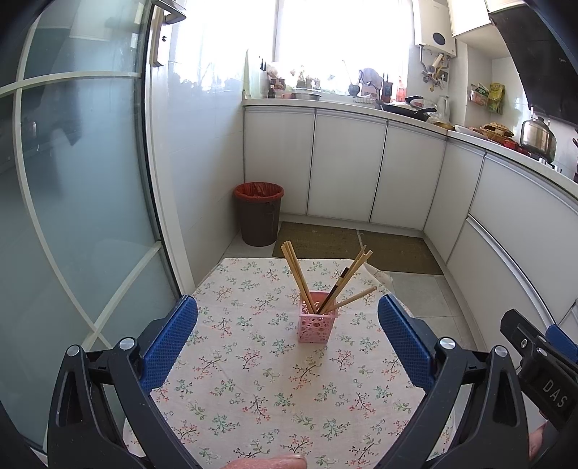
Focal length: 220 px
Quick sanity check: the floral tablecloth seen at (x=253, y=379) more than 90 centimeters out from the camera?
no
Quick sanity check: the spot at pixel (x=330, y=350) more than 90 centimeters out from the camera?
no
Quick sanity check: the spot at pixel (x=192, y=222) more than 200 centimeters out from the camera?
no
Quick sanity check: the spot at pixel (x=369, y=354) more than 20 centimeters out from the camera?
yes
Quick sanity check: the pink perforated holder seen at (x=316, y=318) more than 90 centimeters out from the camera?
no
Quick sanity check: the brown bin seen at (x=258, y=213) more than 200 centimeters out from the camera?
no
